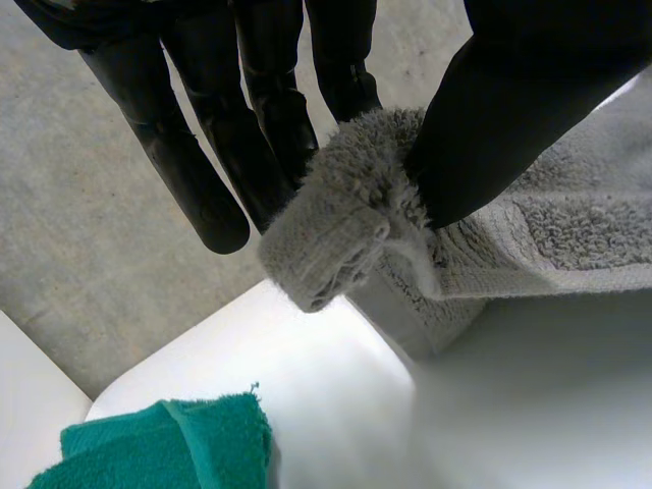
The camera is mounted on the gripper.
Operator: Give me the range from the camera to the surface at (49, 233). Use m. Round it.
Robot: Estimated at 0.52 m.
Operator: What is the distance between the camera and the surface at (276, 362)? Use m. Round it.
Robot: I'd estimate 0.37 m.
Operator: Can you measure the surface at (90, 74) to the surface at (447, 374)? Use m. Round it.
Robot: About 0.54 m apart.
